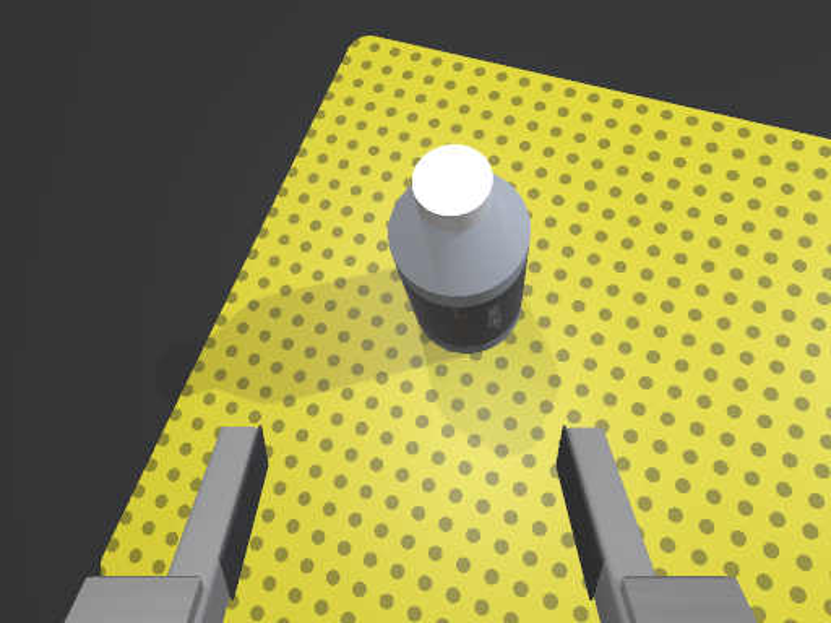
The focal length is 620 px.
The depth of the bottle is 0.24 m.
Compared with the fingertips, the bottle sits off to the side by 0.02 m right.
Only counting the approach direction, point [323, 348] is forward of the fingertip plane by 0.19 m.
Measured against the claw, point [323, 348] lies left.
Ignoring sideways offset, point [17, 604] is ahead of the fingertips along the approach axis by 0.10 m.
Laterally, point [17, 604] lies away from the gripper tips by 0.22 m left.
Only counting the approach direction, point [398, 106] is forward of the fingertip plane by 0.32 m.
